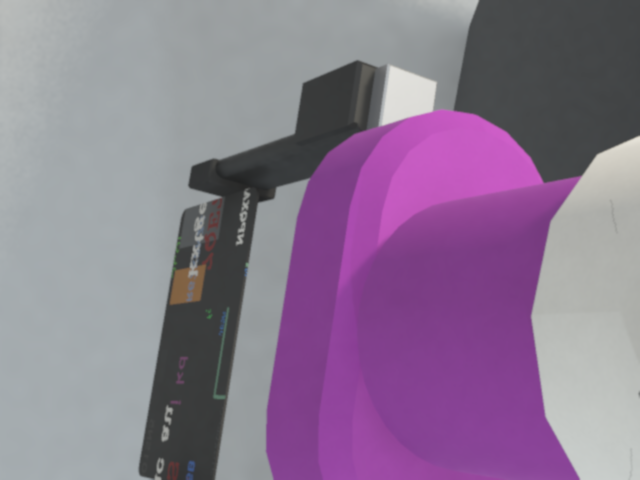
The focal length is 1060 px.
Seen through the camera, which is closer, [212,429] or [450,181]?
[450,181]

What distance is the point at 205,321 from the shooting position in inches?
12.35

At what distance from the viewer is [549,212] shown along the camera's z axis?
0.162 metres

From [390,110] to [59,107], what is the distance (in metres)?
1.480

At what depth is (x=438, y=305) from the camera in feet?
0.567

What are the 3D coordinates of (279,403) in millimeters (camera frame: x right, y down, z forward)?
(-8, 32, 210)

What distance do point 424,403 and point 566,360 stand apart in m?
0.043

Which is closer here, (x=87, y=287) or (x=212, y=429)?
(x=212, y=429)

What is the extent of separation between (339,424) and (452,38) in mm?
1660

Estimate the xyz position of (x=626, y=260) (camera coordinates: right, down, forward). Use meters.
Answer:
(0.039, 0.003, 0.134)

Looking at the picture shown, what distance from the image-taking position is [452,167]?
211mm

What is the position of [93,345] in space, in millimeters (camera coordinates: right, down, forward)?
(-315, 147, 1479)

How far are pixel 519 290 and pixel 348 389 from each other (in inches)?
1.97

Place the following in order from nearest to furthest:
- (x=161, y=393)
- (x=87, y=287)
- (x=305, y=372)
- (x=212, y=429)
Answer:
(x=305, y=372) → (x=212, y=429) → (x=161, y=393) → (x=87, y=287)

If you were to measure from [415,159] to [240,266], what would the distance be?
0.106 meters

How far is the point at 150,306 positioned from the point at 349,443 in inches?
52.94

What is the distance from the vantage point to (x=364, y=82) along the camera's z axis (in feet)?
0.805

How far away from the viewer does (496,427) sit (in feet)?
0.544

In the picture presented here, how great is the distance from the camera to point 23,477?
4.548 feet

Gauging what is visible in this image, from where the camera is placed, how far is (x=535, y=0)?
1.121 m

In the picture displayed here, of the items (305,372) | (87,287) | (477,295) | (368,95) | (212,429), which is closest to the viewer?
(477,295)

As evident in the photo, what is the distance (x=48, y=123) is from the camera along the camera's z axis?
1.634 meters

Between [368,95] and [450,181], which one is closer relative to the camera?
[450,181]
